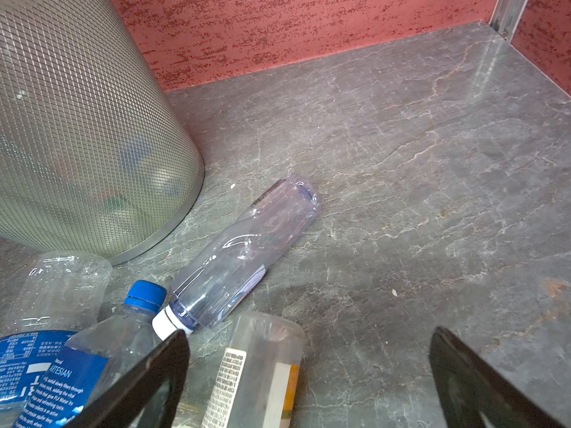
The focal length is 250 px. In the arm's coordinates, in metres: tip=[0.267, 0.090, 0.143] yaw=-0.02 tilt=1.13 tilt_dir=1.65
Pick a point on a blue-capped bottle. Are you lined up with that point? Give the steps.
Blue-capped bottle: pixel (103, 350)
Where the gripper would land, going straight down: (340, 373)
Offset right in the image ≈ -0.168 m
Offset up in the image ≈ 0.013 m
Image right, in the arm's axes = (cos(yaw), sin(yaw)) = (cos(-0.02), sin(-0.02)) = (1.000, -0.020)
Image up, in the arm's axes = (-sin(yaw), cos(yaw)) = (0.020, 1.000)
Move = offset right × image right + offset up × image up = -0.168 × (1.000, -0.020) + 0.013 × (0.020, 1.000) = (-0.168, 0.016) m
New position = tip + move = (0.267, 0.090) + (-0.168, 0.016) = (0.099, 0.106) m
Length of the move = √((-0.168)² + 0.016²) = 0.169 m
Lined up (within 0.02 m)? 0.169 ≥ 0.02, so no
